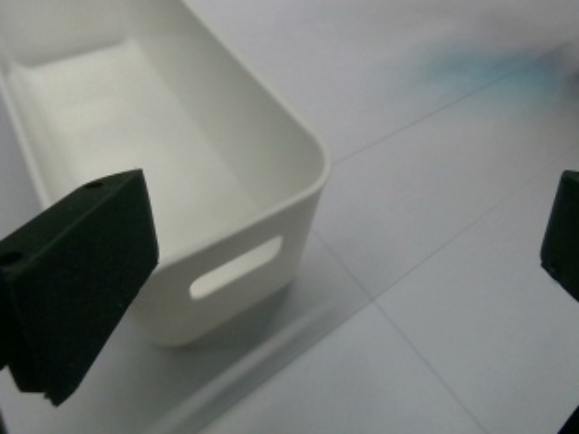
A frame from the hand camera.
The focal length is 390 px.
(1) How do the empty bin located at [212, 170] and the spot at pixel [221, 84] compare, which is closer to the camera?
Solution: the spot at pixel [221, 84]
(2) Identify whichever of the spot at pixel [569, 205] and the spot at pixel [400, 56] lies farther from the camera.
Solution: the spot at pixel [400, 56]
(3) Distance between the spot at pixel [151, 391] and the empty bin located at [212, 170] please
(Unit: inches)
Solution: 5.3 inches
